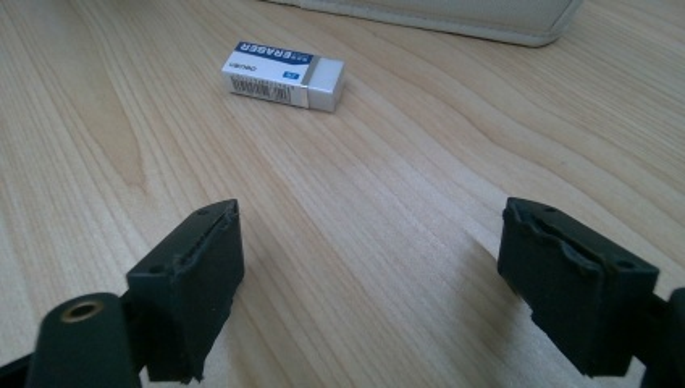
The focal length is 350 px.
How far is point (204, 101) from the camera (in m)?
0.135
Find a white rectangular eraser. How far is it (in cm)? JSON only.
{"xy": [270, 73], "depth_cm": 12.6}
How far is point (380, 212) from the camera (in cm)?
11.2
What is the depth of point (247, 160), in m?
0.122
